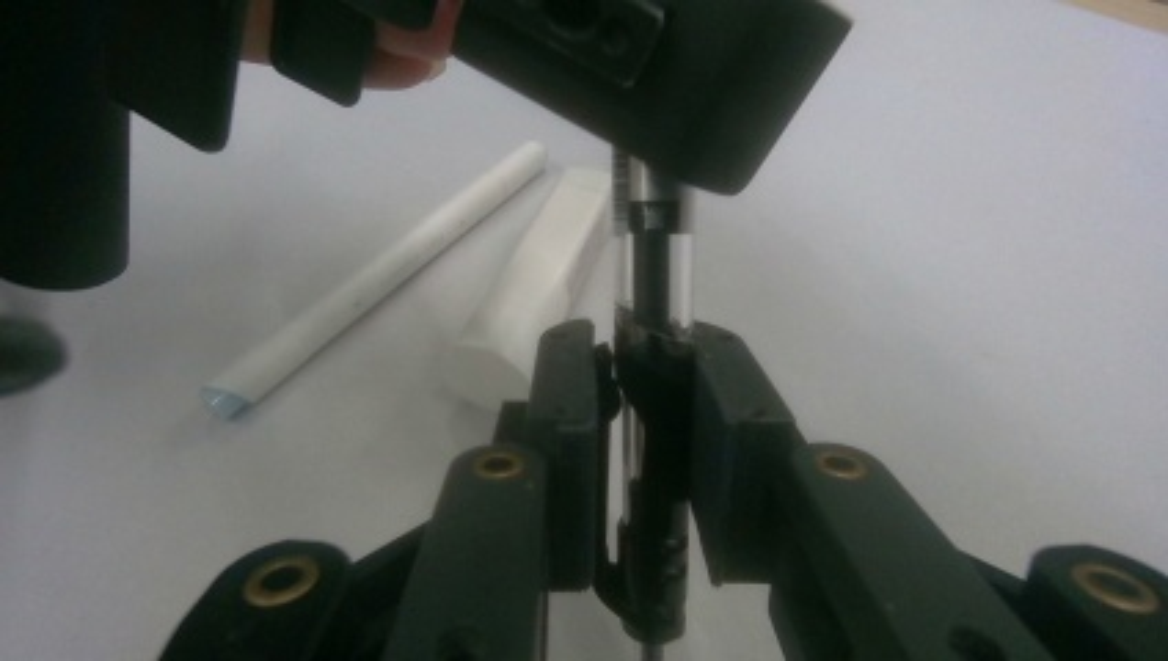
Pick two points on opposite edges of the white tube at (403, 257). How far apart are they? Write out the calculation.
Actual span: about 14.4 cm
Edge pixels: (210, 410), (542, 149)
Span in the image = sqrt((542 - 210)^2 + (410 - 149)^2) = 422 px
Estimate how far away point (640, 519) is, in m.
0.088
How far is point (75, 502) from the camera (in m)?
0.156
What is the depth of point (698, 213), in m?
0.219
